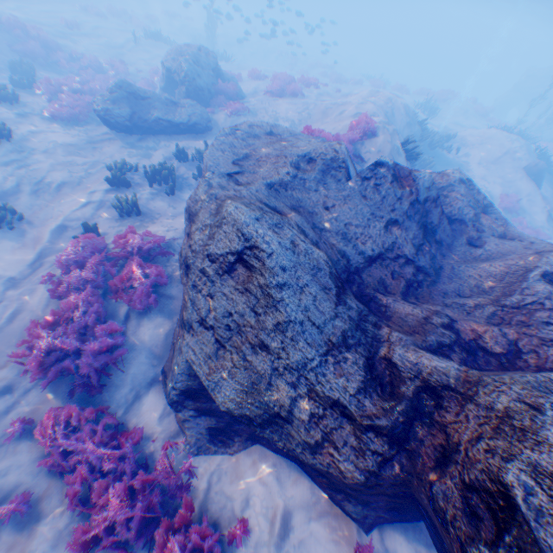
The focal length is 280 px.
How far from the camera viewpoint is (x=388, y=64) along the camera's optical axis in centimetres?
6153

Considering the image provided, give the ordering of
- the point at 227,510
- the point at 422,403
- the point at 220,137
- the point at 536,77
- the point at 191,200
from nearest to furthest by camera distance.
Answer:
1. the point at 422,403
2. the point at 227,510
3. the point at 191,200
4. the point at 220,137
5. the point at 536,77

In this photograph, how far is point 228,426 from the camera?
5445 mm

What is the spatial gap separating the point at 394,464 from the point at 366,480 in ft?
1.42

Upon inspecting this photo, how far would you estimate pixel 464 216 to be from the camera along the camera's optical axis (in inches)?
286

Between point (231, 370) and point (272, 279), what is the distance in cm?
169

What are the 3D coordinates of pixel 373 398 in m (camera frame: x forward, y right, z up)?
(3.98, 1.40, -1.76)

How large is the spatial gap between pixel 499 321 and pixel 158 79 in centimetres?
2495

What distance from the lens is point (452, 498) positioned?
294cm

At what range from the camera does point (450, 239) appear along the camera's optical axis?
6973 millimetres

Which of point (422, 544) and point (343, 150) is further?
point (343, 150)

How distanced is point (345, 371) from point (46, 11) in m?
35.3

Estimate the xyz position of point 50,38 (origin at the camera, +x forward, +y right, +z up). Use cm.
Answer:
(1906, -1558, 1641)

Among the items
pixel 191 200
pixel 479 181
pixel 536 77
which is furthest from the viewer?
pixel 536 77

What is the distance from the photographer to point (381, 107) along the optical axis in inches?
660

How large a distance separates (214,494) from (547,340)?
5965 mm

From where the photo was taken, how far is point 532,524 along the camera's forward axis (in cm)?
231

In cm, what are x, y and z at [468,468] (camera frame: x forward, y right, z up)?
(288, 201, -201)

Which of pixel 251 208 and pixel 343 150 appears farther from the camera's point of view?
pixel 343 150

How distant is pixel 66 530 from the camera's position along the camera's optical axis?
4.47 m

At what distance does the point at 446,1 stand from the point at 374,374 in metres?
96.3

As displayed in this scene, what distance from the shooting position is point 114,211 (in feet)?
31.4

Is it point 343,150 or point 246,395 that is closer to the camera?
point 246,395
